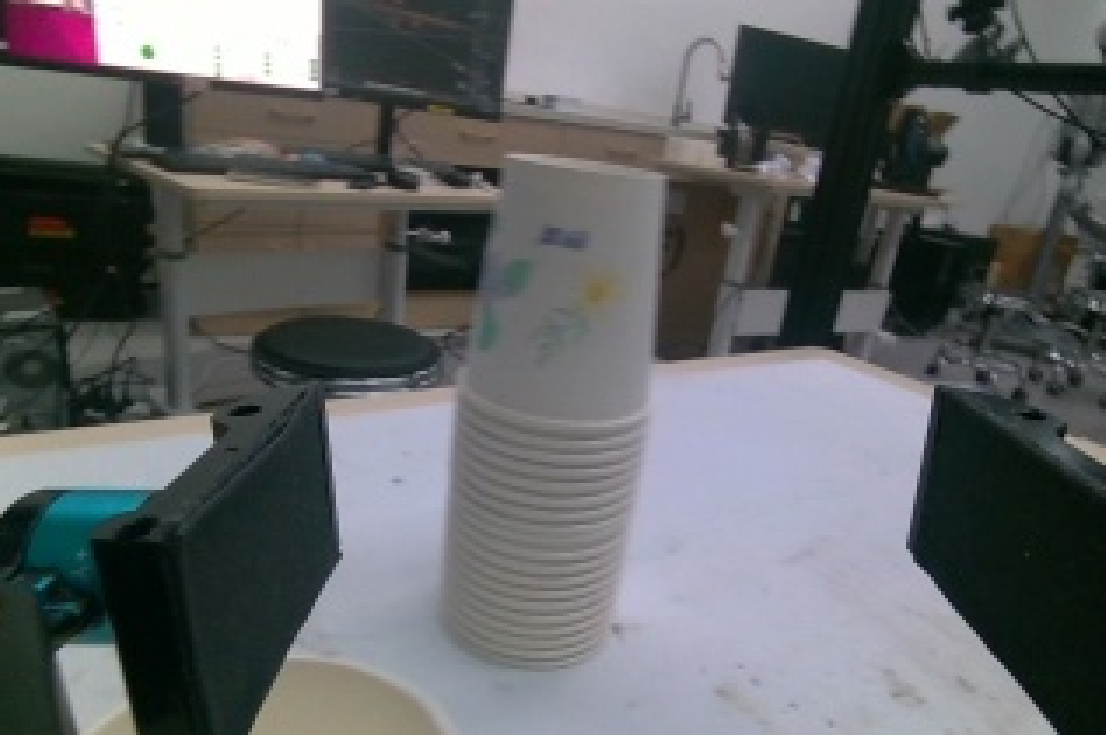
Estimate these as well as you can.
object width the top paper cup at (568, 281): 5.9 centimeters
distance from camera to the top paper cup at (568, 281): 23.5 centimeters
